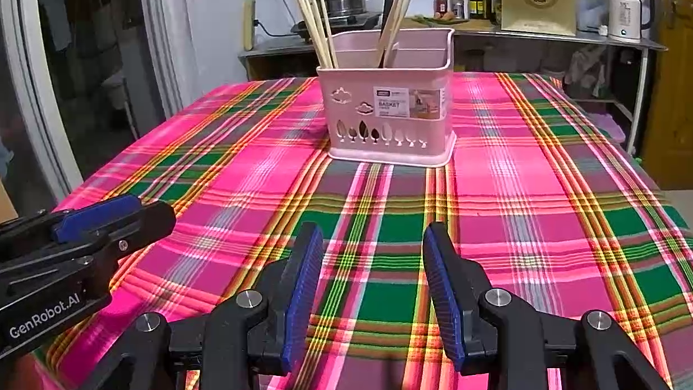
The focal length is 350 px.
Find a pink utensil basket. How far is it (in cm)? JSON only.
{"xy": [389, 115], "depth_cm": 37.0}
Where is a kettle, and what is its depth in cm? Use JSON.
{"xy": [625, 21], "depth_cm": 98.1}
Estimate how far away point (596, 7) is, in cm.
118.0
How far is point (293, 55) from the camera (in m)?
1.555
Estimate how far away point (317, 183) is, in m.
0.364
